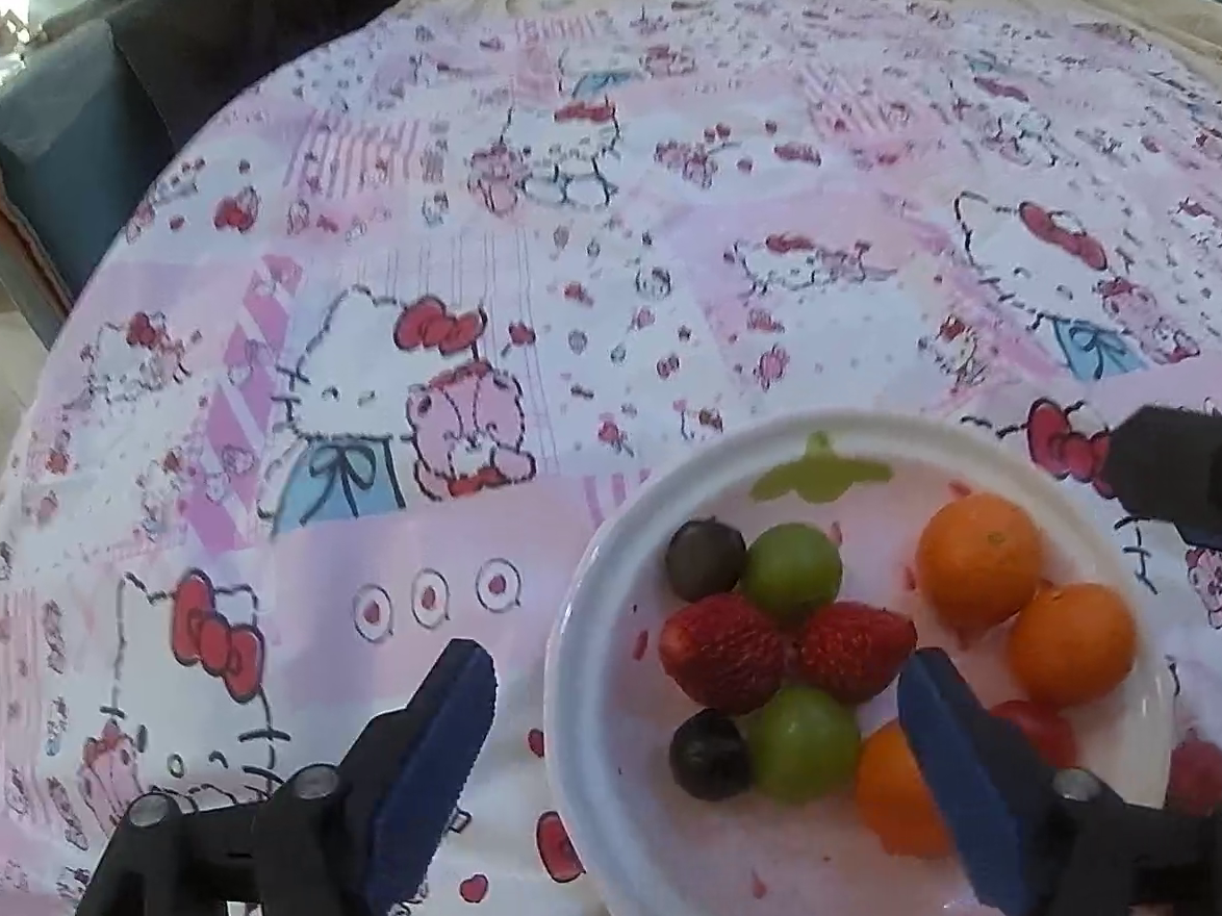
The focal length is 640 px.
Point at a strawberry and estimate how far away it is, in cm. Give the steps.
Location: (721, 651)
Opposite edges: (684, 691), (764, 615)
Span in pixels = √((764 - 684)² + (691 - 615)²) = 110 px
Physical span ≈ 3.1 cm
Depth = focal length × physical span / span in pixels = 640 × 3.1 / 110 = 18.0 cm
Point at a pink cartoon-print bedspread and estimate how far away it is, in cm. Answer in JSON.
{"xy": [450, 284], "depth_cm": 26.8}
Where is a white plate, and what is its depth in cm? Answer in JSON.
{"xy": [785, 913], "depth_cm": 15.1}
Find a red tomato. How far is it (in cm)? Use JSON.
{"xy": [1045, 726], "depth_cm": 16.3}
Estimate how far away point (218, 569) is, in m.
0.174
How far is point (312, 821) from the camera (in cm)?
6.2
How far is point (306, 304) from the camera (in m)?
0.252
